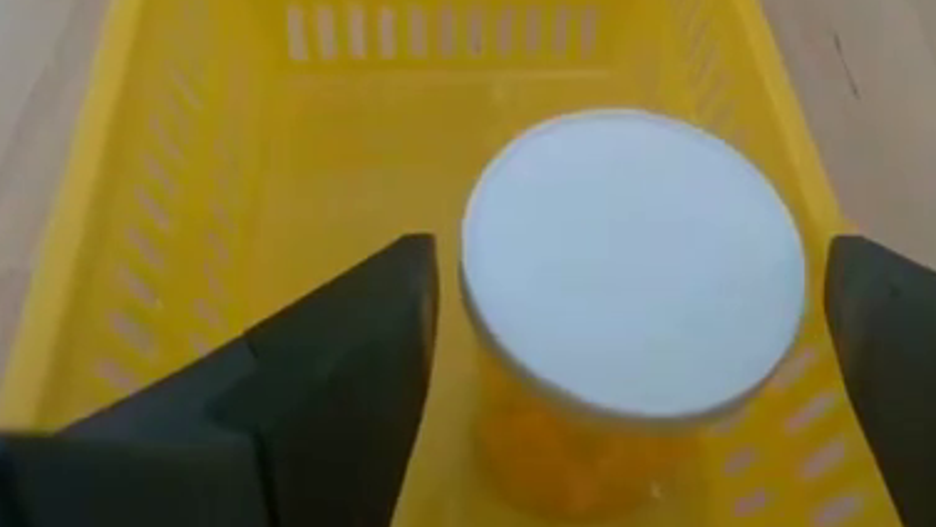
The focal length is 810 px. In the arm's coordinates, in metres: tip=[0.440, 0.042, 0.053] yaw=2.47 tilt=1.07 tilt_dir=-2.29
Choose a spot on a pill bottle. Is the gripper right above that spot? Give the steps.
Pill bottle: pixel (626, 299)
Spot straight below the gripper: (640, 282)
Error right in the image ≈ -0.004 m
Error up in the image ≈ -0.007 m
Image right, in the arm's axes = (cos(yaw), sin(yaw)) = (cos(2.47), sin(2.47)) = (-0.783, 0.622)
Image up, in the arm's axes = (-sin(yaw), cos(yaw)) = (-0.622, -0.783)
Move = error right × image right + error up × image up = -0.004 × (-0.783, 0.622) + (-0.007) × (-0.622, -0.783) = (0.007, 0.003) m
New position = tip + move = (0.440, 0.042) + (0.007, 0.003) = (0.447, 0.045) m
Length of the move = √(0.007² + 0.003²) = 0.008 m
Lined up (within 0.02 m)? 0.008 < 0.02, so yes
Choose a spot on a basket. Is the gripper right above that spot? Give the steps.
Basket: pixel (219, 75)
Spot straight below the gripper: (640, 282)
Error right in the image ≈ -0.077 m
Error up in the image ≈ 0.059 m
Image right, in the arm's axes = (cos(yaw), sin(yaw)) = (cos(2.47), sin(2.47)) = (-0.783, 0.622)
Image up, in the arm's axes = (-sin(yaw), cos(yaw)) = (-0.622, -0.783)
Move = error right × image right + error up × image up = -0.077 × (-0.783, 0.622) + 0.059 × (-0.622, -0.783) = (0.024, -0.094) m
New position = tip + move = (0.440, 0.042) + (0.024, -0.094) = (0.464, -0.052) m
Length of the move = √(0.024² + (-0.094)²) = 0.097 m
Lined up (within 0.02 m)? 0.097 ≥ 0.02, so no
